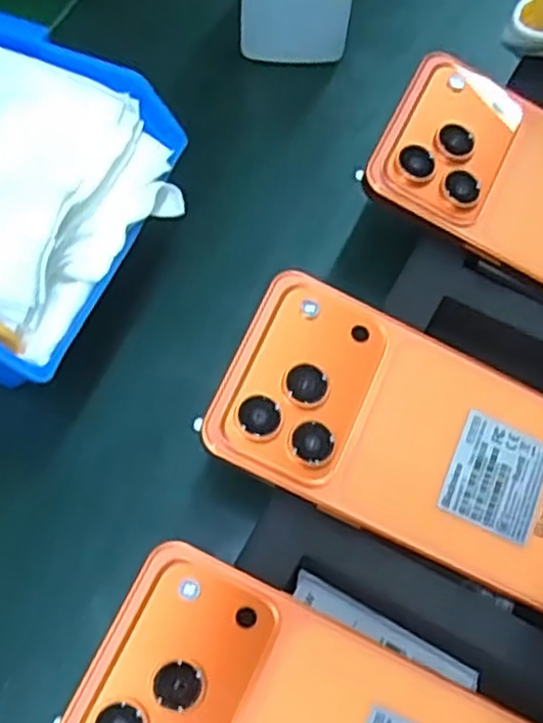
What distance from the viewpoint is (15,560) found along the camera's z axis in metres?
0.268

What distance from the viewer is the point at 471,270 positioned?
29.6 cm

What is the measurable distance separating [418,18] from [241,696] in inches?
13.82

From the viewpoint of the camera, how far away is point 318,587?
0.261 m

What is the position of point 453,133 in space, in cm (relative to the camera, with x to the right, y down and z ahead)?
(7.2, -8.9, 30.2)

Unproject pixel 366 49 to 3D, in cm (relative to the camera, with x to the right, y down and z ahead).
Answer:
(4.7, -15.4, 38.5)

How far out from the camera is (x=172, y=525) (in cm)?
27.3

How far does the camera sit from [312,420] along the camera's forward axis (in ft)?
0.819

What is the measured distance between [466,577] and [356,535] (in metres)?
0.041

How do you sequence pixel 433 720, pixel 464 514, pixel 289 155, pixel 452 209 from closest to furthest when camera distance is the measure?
pixel 433 720 < pixel 464 514 < pixel 452 209 < pixel 289 155

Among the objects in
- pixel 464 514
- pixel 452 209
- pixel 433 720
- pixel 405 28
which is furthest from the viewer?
pixel 405 28

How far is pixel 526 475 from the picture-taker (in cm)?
26.2

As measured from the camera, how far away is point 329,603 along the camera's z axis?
0.258 m

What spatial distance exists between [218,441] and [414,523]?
0.242 ft

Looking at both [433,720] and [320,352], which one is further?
[320,352]

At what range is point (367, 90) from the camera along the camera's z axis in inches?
14.75

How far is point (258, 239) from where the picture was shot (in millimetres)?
338

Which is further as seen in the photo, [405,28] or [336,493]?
[405,28]

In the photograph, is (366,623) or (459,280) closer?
(366,623)

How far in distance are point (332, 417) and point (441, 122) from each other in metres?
0.133

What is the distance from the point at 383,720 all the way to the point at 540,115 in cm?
24.9

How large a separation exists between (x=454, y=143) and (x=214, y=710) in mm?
231

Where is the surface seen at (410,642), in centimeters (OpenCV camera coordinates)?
(5.0, 10.2, 25.2)
